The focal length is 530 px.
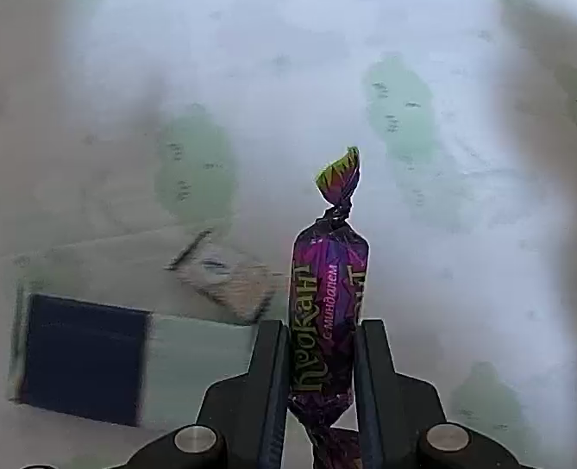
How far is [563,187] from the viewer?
0.995ft

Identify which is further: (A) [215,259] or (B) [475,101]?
(B) [475,101]

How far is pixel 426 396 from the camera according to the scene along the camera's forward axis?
91 mm

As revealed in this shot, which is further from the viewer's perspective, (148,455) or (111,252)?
(111,252)

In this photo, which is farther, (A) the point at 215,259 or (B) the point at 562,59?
(B) the point at 562,59

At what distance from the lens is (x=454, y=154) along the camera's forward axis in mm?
297

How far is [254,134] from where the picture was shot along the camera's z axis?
283 mm

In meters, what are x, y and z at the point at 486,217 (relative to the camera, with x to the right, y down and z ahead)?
(0.113, -0.009, 0.290)

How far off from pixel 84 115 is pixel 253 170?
3.91 inches

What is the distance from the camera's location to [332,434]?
0.416ft

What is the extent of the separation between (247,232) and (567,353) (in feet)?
0.644

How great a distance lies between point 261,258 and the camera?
0.874 ft

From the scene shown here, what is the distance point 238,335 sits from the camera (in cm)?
24.1

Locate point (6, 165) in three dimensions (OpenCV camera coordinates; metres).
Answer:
(-0.155, -0.035, 0.259)

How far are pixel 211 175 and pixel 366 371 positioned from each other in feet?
0.629

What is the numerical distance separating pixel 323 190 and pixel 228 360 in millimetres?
130

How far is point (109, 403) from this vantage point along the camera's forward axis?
0.223 m

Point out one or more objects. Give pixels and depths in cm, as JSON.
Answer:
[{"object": "small sachet", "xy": [228, 276], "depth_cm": 24.6}, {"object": "purple wrapped candy", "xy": [329, 306], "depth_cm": 11.8}]
